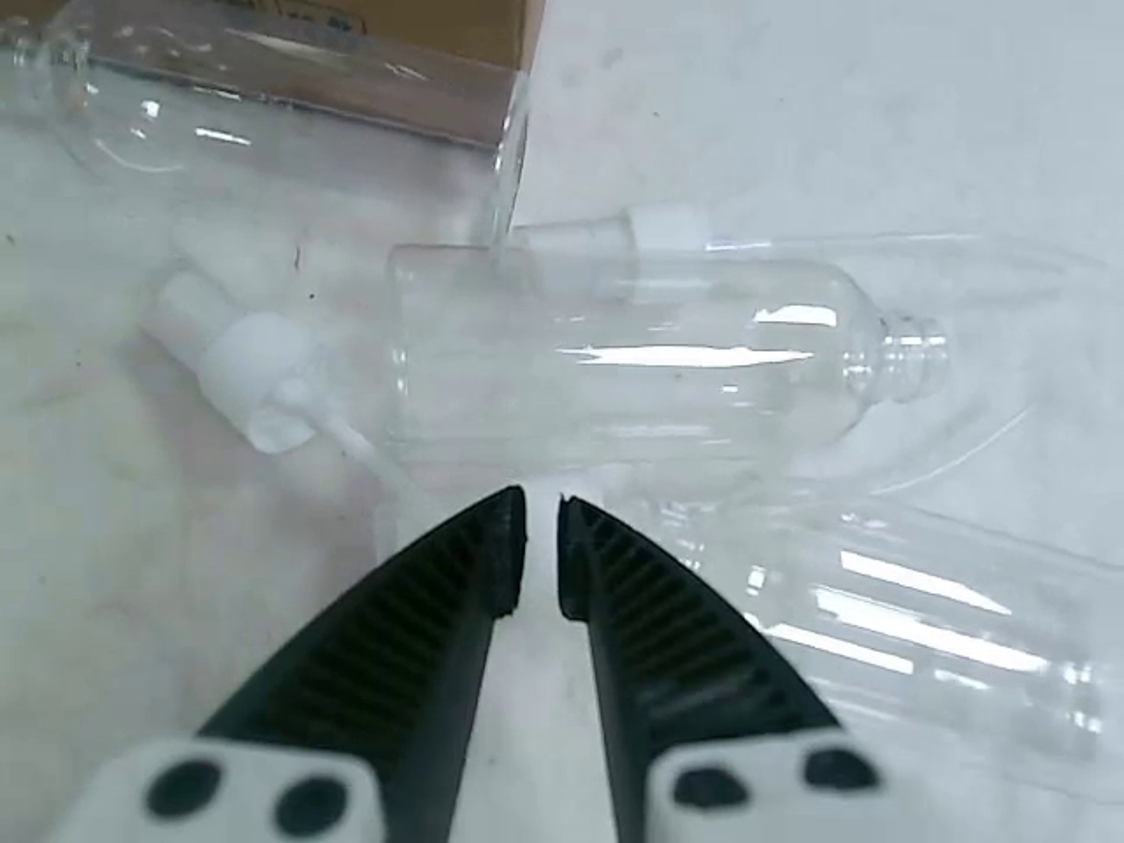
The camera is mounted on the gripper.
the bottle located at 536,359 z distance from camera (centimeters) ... 18.0
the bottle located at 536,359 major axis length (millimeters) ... 133
